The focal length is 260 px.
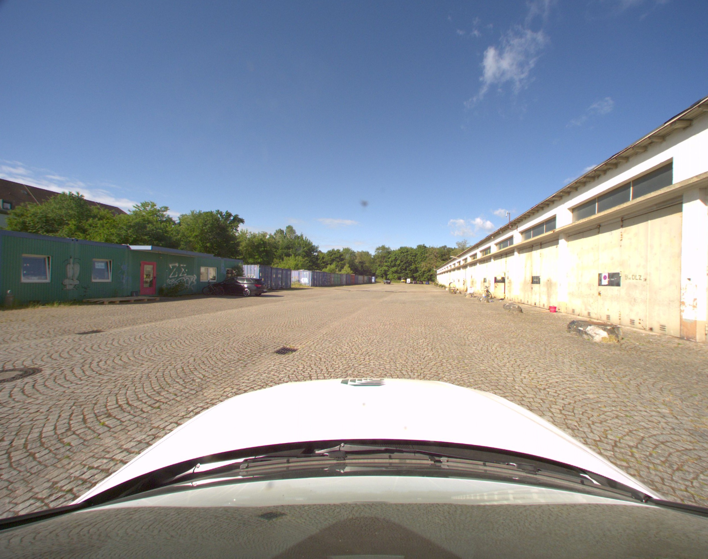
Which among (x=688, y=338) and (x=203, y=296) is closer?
(x=688, y=338)

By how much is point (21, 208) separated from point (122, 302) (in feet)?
220

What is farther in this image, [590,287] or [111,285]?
[111,285]

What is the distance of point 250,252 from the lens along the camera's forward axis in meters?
63.3

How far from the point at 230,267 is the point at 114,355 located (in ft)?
66.1

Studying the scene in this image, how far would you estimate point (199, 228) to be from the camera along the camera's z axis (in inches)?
1811

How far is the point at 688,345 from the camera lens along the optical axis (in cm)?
623

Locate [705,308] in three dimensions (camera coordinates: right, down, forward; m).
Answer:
(8.29, 0.71, 6.33)

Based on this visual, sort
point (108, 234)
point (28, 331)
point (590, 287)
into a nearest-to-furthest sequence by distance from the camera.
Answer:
point (28, 331) < point (590, 287) < point (108, 234)

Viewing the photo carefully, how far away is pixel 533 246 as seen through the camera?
52.2 ft

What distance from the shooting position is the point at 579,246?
37.4 feet

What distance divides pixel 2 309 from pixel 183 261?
9.04 meters

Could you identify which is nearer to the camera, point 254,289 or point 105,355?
point 105,355

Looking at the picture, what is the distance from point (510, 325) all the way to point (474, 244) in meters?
23.4

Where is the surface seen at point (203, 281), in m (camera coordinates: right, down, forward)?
(-12.32, 0.24, 20.92)

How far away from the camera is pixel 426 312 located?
12.8 m

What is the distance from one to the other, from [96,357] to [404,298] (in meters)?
20.3

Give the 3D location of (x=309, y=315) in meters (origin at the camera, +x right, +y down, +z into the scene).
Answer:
(-2.12, 1.58, 11.30)

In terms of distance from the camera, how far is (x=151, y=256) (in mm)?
16418

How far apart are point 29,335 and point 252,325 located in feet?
17.6

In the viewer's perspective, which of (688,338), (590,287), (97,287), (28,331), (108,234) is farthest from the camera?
(108,234)

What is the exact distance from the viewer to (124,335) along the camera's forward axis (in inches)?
266

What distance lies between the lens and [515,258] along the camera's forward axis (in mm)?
18480
